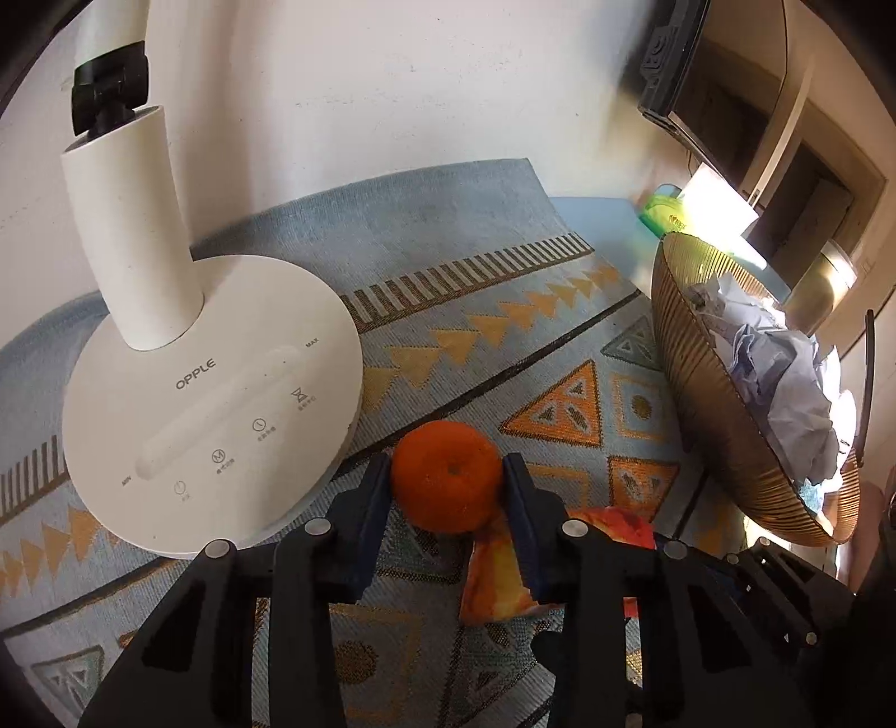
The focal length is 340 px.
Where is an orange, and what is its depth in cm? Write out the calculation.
Location: (446, 466)
Endpoints: (391, 470), (501, 484)
Apparent size = √((501 - 391)² + (484 - 470)²) = 111 px
Real size ≈ 3.7 cm
Distance from the camera = focal length · real size / apparent size = 340 · 3.7 / 111 = 11.3 cm
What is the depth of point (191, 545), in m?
0.08
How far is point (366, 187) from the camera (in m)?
0.22
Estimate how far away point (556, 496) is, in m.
0.09
